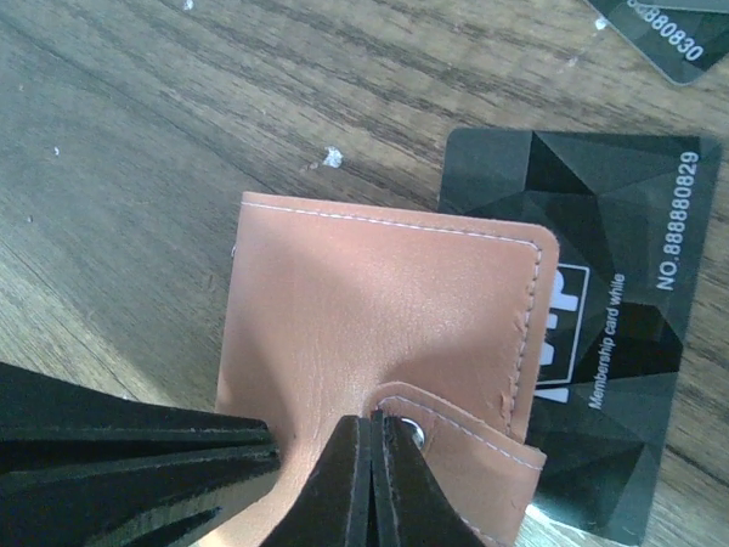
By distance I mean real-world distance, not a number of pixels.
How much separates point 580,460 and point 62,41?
203 millimetres

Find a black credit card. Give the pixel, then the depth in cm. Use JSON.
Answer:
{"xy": [620, 345], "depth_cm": 9.8}

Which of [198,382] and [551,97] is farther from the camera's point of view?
[198,382]

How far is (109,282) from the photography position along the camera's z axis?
0.159 meters

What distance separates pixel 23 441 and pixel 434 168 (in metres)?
0.097

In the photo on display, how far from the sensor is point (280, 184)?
130 millimetres

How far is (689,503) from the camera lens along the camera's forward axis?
0.095 m

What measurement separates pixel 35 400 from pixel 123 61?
11.5cm

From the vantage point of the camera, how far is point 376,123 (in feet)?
0.386

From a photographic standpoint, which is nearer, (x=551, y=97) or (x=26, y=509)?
(x=26, y=509)

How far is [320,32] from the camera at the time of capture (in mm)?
122

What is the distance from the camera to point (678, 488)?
0.315ft

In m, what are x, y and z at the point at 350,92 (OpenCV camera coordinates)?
(-0.004, -0.046, 0.120)

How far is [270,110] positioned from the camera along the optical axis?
0.130m

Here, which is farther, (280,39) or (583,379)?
(280,39)

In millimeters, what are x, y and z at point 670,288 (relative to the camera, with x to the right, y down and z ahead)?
(61, 3, 94)

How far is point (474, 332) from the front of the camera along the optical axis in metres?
0.093
